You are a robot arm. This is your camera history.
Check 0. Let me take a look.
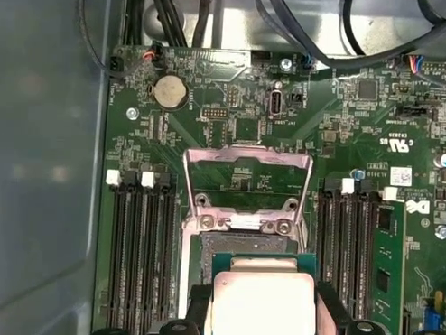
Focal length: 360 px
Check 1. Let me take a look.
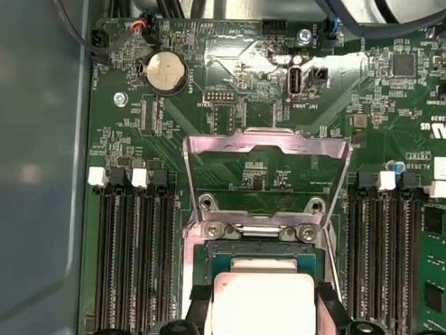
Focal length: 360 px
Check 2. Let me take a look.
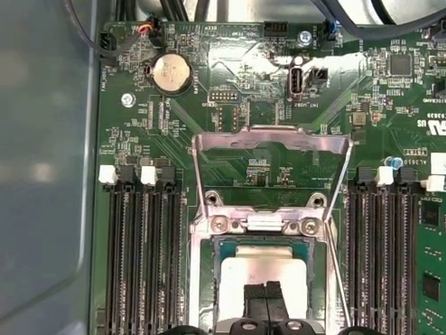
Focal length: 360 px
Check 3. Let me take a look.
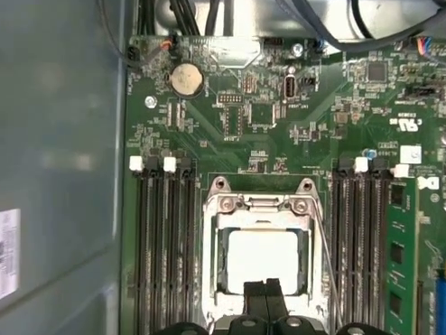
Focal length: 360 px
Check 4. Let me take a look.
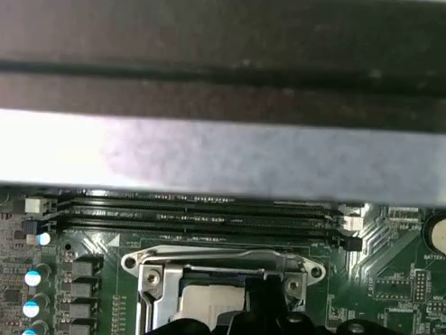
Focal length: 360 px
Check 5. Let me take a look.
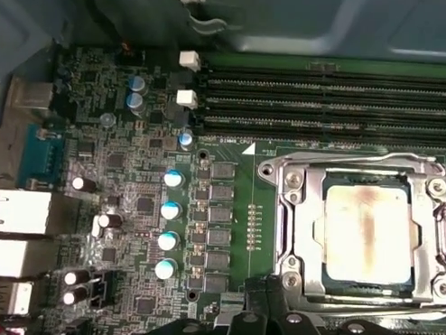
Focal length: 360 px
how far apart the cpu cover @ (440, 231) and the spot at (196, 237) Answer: Approximately 114 millimetres
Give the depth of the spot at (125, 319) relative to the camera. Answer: Approximately 167 millimetres
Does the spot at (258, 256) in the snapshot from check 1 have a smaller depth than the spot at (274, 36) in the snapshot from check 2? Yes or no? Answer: Yes
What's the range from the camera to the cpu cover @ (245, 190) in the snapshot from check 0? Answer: Approximately 221 millimetres
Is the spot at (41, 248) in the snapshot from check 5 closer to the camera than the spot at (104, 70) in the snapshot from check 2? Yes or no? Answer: Yes
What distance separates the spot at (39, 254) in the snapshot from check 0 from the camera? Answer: Approximately 169 millimetres
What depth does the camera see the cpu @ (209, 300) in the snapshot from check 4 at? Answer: Approximately 176 millimetres
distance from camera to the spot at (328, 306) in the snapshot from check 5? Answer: Approximately 162 millimetres
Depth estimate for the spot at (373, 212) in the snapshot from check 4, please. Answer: Approximately 180 millimetres
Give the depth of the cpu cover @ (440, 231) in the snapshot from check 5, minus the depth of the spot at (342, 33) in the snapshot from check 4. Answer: 132 millimetres
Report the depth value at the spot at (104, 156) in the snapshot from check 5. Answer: Approximately 181 millimetres
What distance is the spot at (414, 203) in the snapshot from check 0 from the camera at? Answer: Approximately 214 millimetres
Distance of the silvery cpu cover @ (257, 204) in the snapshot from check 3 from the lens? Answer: Approximately 223 millimetres
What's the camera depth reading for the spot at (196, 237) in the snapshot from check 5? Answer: Approximately 171 millimetres
